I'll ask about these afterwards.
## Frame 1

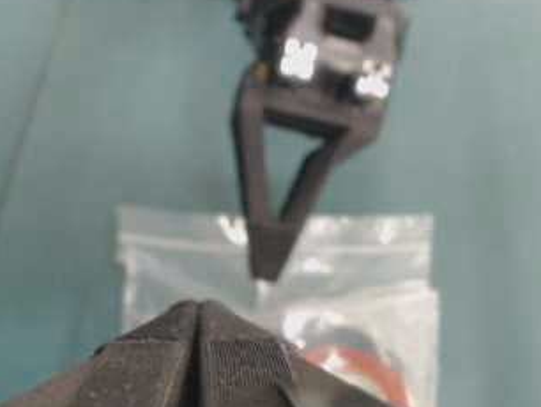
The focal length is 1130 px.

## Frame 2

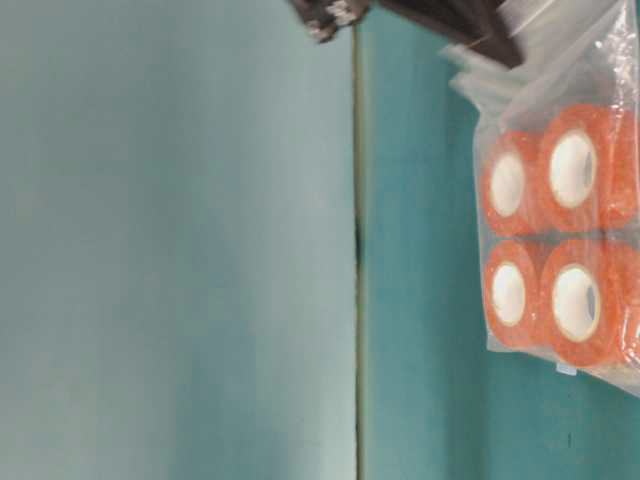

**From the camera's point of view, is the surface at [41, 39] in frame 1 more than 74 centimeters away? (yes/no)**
No.

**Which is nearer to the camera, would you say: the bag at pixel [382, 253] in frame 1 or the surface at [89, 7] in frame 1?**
bag at pixel [382, 253] in frame 1

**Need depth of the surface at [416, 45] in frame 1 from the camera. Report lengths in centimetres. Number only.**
56.3

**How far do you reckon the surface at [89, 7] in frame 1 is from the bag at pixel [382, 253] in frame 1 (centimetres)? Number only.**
21.5

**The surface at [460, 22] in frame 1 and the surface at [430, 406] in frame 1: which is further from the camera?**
surface at [460, 22] in frame 1

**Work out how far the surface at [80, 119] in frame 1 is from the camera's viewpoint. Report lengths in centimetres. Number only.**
50.0

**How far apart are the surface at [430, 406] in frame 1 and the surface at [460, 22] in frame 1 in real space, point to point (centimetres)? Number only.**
24.8

